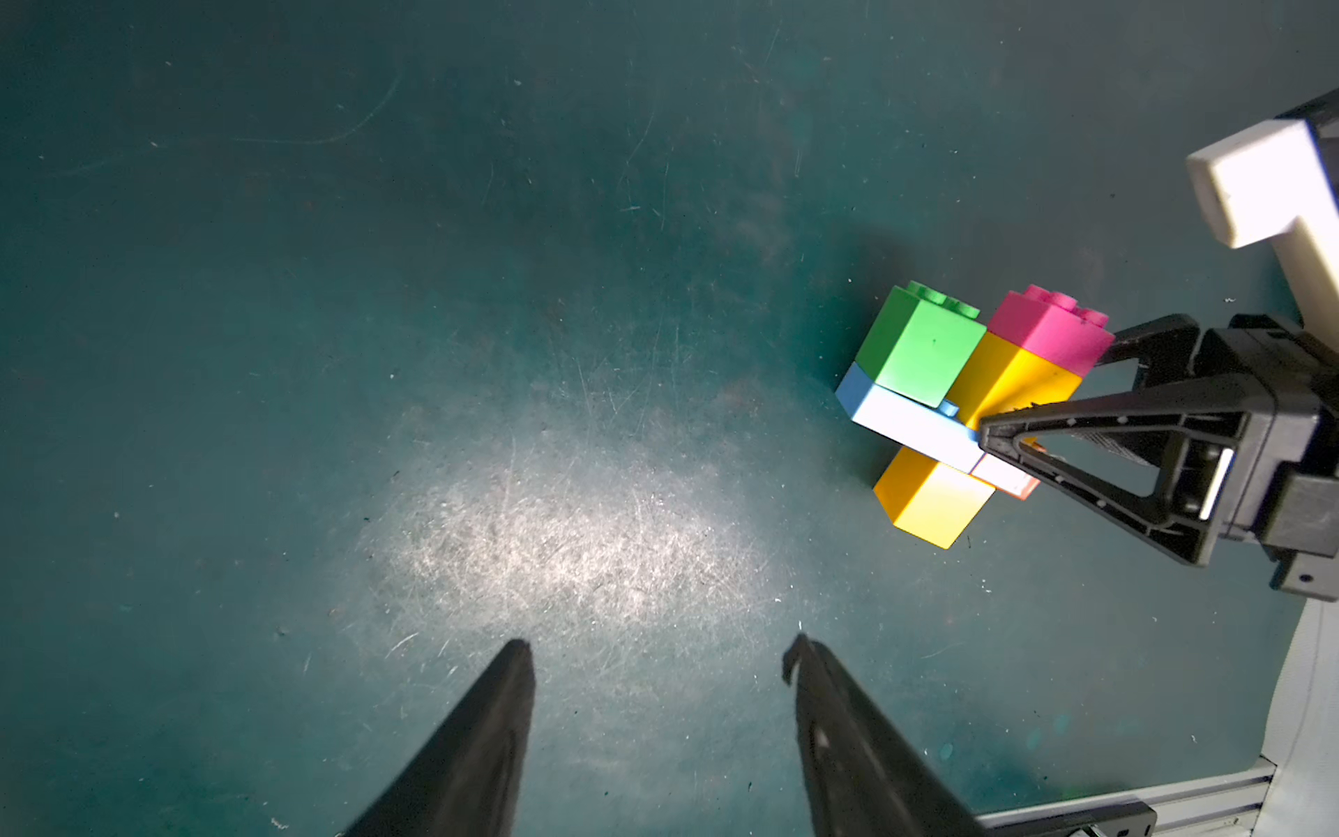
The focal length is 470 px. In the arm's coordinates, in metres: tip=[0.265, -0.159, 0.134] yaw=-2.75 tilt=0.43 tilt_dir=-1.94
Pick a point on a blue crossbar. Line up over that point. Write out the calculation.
Blue crossbar: pixel (906, 422)
Going straight down, the gripper lands at: (582, 484)
Gap right in the picture ≈ 0.142 m
Gap up in the picture ≈ 0.025 m
Picture right, in the arm's axes = (cos(yaw), sin(yaw)) = (cos(-2.75), sin(-2.75)) = (-0.924, -0.382)
Picture up, in the arm's axes = (-sin(yaw), cos(yaw)) = (0.382, -0.924)
Move = gap right × picture right + gap up × picture up = 0.142 × (-0.924, -0.382) + 0.025 × (0.382, -0.924) = (-0.122, -0.077) m
Goal = tip + move = (0.265, -0.159) + (-0.122, -0.077) = (0.143, -0.236) m
Length of the move = √((-0.122)² + (-0.077)²) = 0.144 m
Lined up already (within 0.02 m)? 0.144 ≥ 0.02, so no
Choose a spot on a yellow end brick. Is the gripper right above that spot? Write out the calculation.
Yellow end brick: pixel (932, 501)
Going straight down, the gripper lands at: (582, 484)
Gap right in the picture ≈ 0.165 m
Gap up in the picture ≈ -0.015 m
Picture right, in the arm's axes = (cos(yaw), sin(yaw)) = (cos(-2.75), sin(-2.75)) = (-0.924, -0.382)
Picture up, in the arm's axes = (-sin(yaw), cos(yaw)) = (0.382, -0.924)
Move = gap right × picture right + gap up × picture up = 0.165 × (-0.924, -0.382) + (-0.015) × (0.382, -0.924) = (-0.158, -0.049) m
Goal = tip + move = (0.265, -0.159) + (-0.158, -0.049) = (0.107, -0.208) m
Length of the move = √((-0.158)² + (-0.049)²) = 0.165 m
Lined up (within 0.02 m)? 0.165 ≥ 0.02, so no
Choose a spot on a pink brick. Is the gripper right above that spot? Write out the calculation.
Pink brick: pixel (1051, 328)
Going straight down, the gripper lands at: (582, 484)
Gap right in the picture ≈ 0.190 m
Gap up in the picture ≈ 0.064 m
Picture right, in the arm's axes = (cos(yaw), sin(yaw)) = (cos(-2.75), sin(-2.75)) = (-0.924, -0.382)
Picture up, in the arm's axes = (-sin(yaw), cos(yaw)) = (0.382, -0.924)
Move = gap right × picture right + gap up × picture up = 0.190 × (-0.924, -0.382) + 0.064 × (0.382, -0.924) = (-0.151, -0.132) m
Goal = tip + move = (0.265, -0.159) + (-0.151, -0.132) = (0.114, -0.291) m
Length of the move = √((-0.151)² + (-0.132)²) = 0.201 m
Lined up (within 0.02 m)? 0.201 ≥ 0.02, so no
